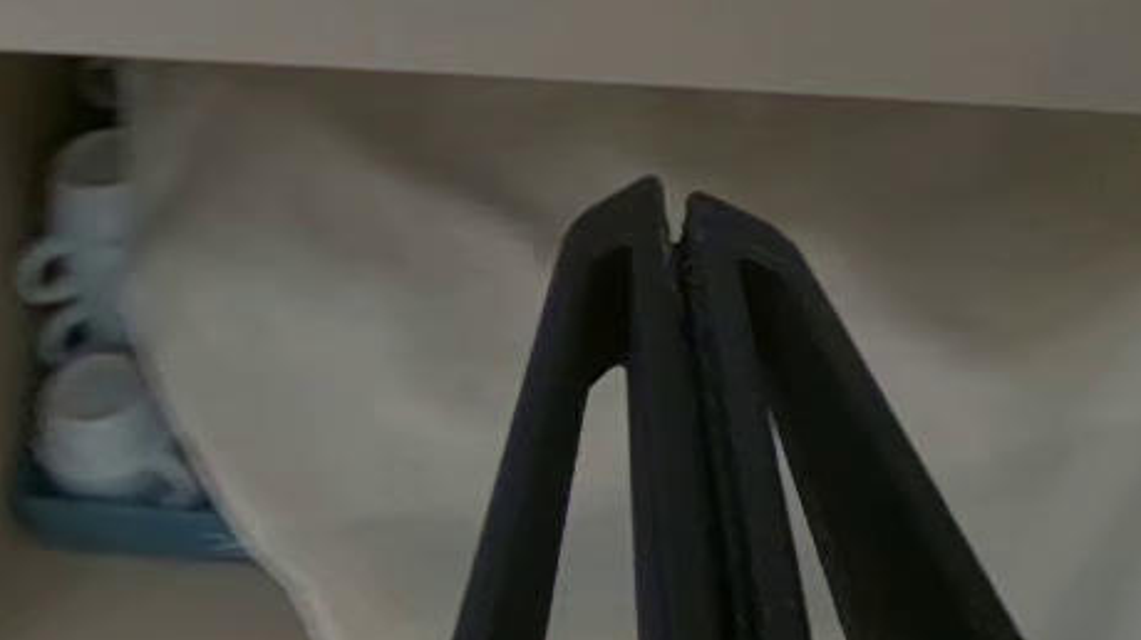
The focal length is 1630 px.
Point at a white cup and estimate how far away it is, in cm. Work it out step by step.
Position in the image: (107, 457)
Opposite edges: (62, 368), (135, 500)
Size in pixels = √((135 − 62)² + (500 − 368)²) = 151 px
Actual size ≈ 7.9 cm
Depth = focal length × actual size ÷ size in pixels = 1630 × 7.9 ÷ 151 = 85.3 cm
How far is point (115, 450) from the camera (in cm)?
83.3
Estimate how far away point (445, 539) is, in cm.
79.0
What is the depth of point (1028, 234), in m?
0.730
